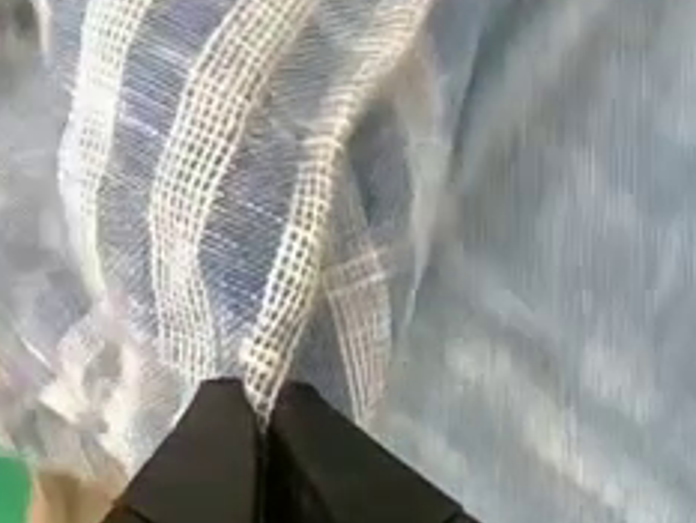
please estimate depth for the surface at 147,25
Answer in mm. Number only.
133
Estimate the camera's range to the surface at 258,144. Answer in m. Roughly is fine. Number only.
0.13
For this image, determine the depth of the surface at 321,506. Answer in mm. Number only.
77
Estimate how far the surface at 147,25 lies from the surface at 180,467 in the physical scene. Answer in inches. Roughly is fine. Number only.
3
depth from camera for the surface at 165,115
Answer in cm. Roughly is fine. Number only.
13
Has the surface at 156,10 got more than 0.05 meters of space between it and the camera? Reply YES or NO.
YES
